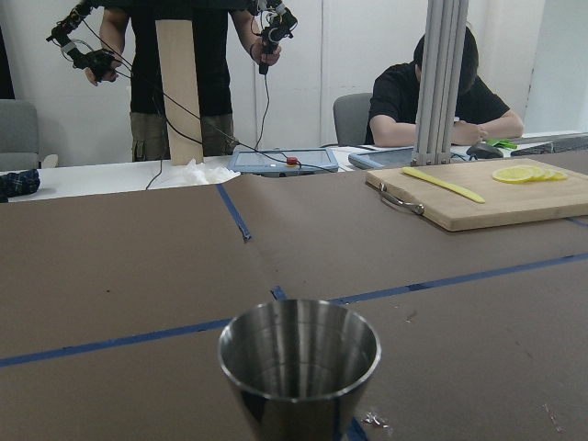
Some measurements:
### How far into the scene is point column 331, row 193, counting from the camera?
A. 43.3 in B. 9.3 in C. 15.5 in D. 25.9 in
D

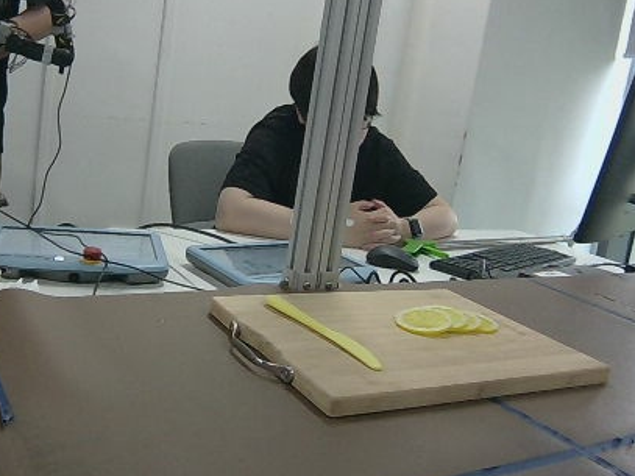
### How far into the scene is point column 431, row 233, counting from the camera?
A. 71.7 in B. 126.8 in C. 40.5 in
A

